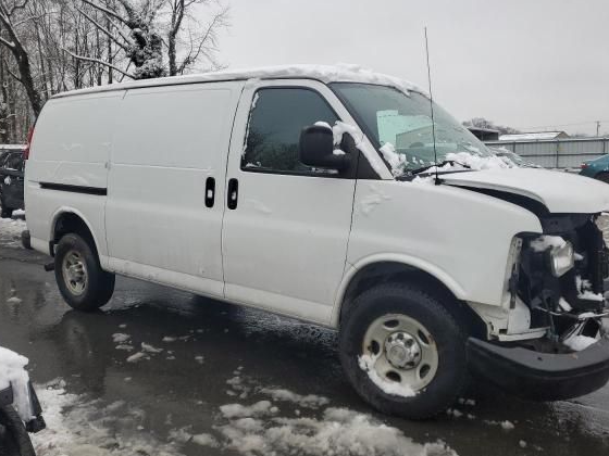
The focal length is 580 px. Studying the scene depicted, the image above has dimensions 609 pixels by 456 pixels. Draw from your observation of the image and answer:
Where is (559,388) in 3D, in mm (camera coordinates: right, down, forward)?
(1356, 853, 3071)

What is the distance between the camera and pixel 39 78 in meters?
30.9

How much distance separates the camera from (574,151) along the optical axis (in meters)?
30.3

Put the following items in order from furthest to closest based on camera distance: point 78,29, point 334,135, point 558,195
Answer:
1. point 78,29
2. point 334,135
3. point 558,195

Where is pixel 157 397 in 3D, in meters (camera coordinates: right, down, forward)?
(-1.00, 1.16, 3.97)

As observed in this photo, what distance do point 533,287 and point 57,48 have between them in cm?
2810

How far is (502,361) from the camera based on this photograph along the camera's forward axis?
3088 millimetres

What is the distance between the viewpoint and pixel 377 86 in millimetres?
4274

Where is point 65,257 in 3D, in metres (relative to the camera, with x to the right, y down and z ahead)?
(-2.44, 0.31, 6.03)

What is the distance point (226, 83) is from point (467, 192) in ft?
7.09

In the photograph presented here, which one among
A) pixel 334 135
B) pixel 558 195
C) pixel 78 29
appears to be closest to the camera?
pixel 558 195

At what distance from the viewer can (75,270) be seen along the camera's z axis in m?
6.01

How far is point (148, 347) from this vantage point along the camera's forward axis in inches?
195

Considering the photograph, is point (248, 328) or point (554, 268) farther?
point (248, 328)

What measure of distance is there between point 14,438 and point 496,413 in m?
2.84

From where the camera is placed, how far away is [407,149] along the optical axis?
12.6 ft

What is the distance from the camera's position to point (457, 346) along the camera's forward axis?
3.33 metres

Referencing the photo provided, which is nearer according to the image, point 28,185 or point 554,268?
point 554,268

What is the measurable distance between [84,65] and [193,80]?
90.7 feet

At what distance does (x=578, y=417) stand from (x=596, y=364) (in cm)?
78

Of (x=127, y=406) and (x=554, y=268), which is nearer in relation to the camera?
(x=554, y=268)

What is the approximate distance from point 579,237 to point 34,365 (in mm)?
4113

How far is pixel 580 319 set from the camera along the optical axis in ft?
11.0
